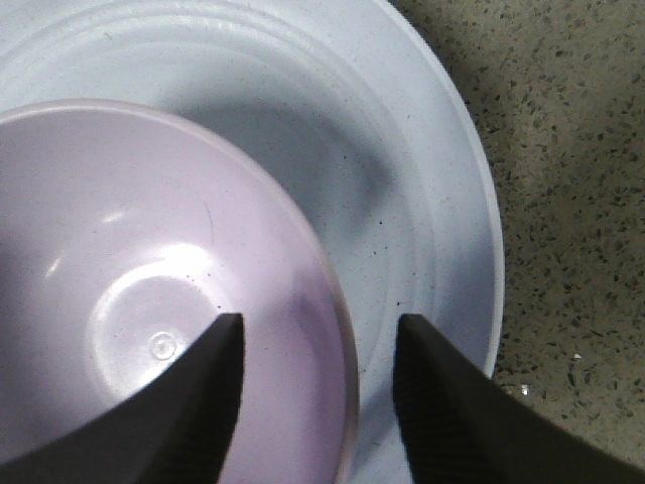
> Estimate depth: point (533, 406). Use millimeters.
169
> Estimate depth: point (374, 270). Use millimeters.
167
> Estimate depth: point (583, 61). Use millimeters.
183
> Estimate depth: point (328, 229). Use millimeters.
170
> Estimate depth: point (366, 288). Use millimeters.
167
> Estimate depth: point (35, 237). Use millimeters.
157
